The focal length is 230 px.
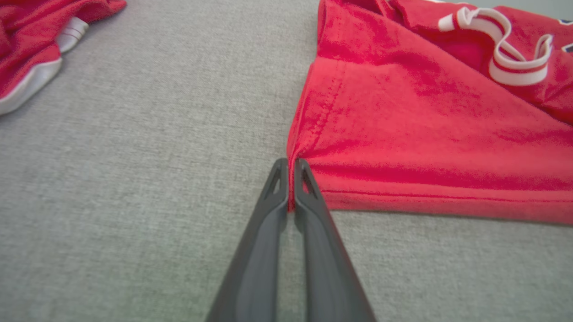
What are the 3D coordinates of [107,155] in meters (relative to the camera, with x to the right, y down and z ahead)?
(-0.088, -0.003, 0.107)

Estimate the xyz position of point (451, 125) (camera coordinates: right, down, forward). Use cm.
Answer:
(10.1, -2.2, 13.5)

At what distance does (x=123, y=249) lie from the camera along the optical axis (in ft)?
0.29

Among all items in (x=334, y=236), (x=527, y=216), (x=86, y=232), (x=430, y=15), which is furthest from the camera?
(x=430, y=15)

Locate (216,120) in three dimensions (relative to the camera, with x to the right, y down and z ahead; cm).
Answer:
(-3.9, -2.3, 12.4)

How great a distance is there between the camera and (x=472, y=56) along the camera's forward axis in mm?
163

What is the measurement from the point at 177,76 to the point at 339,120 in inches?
4.12

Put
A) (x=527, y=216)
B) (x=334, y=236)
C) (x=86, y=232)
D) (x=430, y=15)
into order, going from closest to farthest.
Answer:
(x=334, y=236), (x=86, y=232), (x=527, y=216), (x=430, y=15)

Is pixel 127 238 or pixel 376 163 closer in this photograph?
pixel 127 238

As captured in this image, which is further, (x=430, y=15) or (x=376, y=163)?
(x=430, y=15)

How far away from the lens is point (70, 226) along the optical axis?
0.295 ft

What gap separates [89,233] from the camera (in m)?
0.09

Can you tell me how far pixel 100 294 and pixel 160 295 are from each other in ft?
0.07

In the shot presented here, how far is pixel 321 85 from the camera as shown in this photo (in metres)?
0.13

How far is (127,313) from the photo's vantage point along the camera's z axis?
0.262 ft

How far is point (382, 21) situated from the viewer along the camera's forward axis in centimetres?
16.2

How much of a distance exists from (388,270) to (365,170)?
0.152 feet

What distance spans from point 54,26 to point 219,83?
114 mm

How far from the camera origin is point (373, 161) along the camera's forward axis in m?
0.12

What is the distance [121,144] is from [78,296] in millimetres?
67

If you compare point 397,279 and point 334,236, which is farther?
point 397,279

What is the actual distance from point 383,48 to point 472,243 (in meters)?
0.13

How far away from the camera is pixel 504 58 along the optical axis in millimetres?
150
